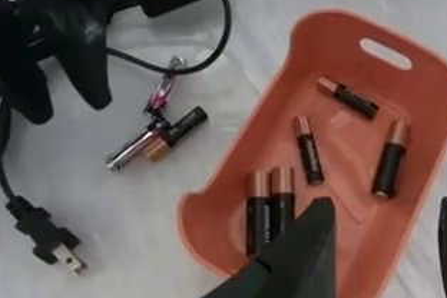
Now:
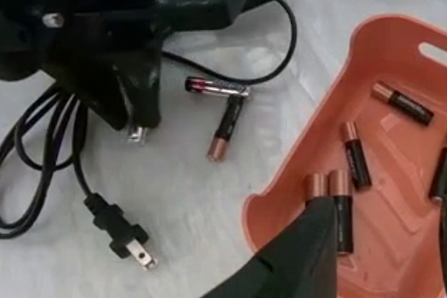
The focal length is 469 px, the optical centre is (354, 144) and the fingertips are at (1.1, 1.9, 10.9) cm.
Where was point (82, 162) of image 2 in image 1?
[4, 164]
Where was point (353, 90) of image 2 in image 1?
[296, 85]
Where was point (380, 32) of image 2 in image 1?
[321, 27]
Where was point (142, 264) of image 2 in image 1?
[71, 269]
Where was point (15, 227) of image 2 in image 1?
out of view
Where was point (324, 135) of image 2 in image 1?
[267, 131]
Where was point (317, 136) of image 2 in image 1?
[259, 132]
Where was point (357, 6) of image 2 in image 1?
[299, 1]
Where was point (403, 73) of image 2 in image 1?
[345, 68]
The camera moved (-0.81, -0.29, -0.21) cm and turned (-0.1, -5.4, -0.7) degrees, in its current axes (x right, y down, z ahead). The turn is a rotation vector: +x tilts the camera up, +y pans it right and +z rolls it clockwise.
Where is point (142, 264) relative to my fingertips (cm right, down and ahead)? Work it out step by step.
Same point in image 1: (71, 269)
Lens distortion: small, but the shift is too small to rely on once the turn is undone
Depth by eye ≈ 26.3 cm
Right of the camera = (x − centre x) × depth ÷ focal length = (142 − 354) × 26.3 ÷ 469 = -11.9 cm
Down from the camera = (y − centre y) × depth ÷ focal length = (264 − 144) × 26.3 ÷ 469 = 6.7 cm
From the fingertips = (right, down, depth) − fingertips = (-11.9, 6.7, 26.3) − (1.1, 1.9, 10.9) = (-13.0, 4.8, 15.4) cm
If I closed now, would that point be between the fingertips? no
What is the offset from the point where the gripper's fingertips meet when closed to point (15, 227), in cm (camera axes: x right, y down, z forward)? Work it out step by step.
Same point in image 1: out of view, so can't triangulate
Depth by eye ≈ 27.3 cm
Right of the camera ≈ -20.0 cm
Down from the camera ≈ 4.9 cm
From the fingertips = (right, down, depth) − fingertips = (-20.0, 4.9, 27.3) − (1.1, 1.9, 10.9) = (-21.1, 3.0, 16.4) cm
If I closed now, would that point be between the fingertips? no
